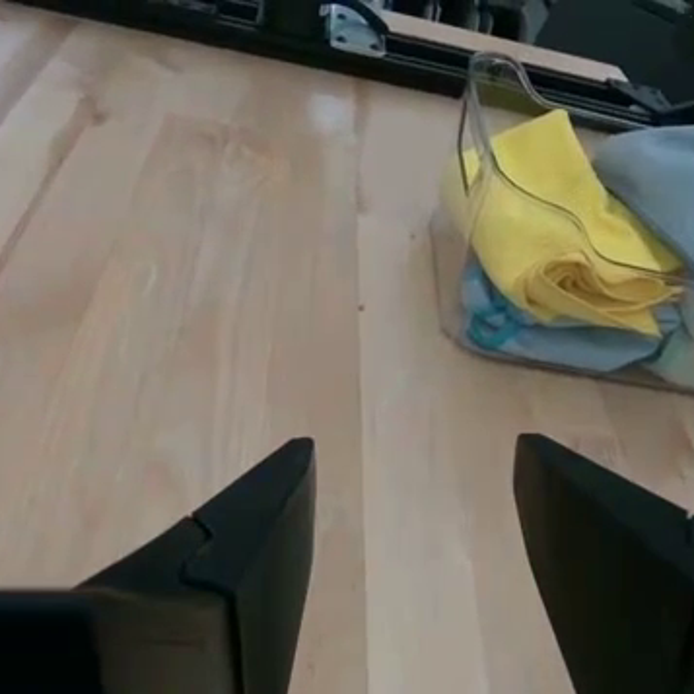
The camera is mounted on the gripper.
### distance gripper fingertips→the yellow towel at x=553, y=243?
228mm.

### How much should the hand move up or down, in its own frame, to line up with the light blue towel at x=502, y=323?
51mm down.

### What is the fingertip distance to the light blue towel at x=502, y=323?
Approximately 251mm.

